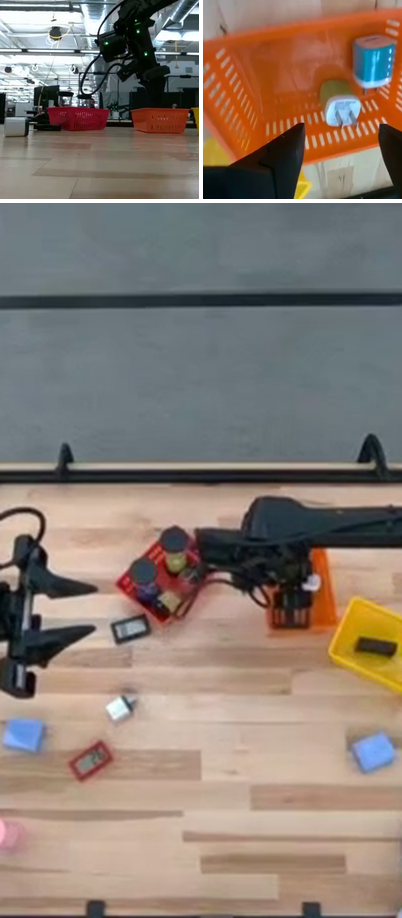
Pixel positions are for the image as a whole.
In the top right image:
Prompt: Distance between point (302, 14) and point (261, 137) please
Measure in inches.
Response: 4.5 inches.

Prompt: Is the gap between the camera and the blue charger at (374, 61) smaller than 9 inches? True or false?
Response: True.

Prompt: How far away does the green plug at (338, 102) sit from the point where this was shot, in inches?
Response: 5.6 inches.

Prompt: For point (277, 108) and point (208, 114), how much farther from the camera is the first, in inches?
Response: 2.8 inches.

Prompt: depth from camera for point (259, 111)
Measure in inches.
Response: 7.2 inches.

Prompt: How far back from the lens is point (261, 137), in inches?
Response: 6.9 inches.

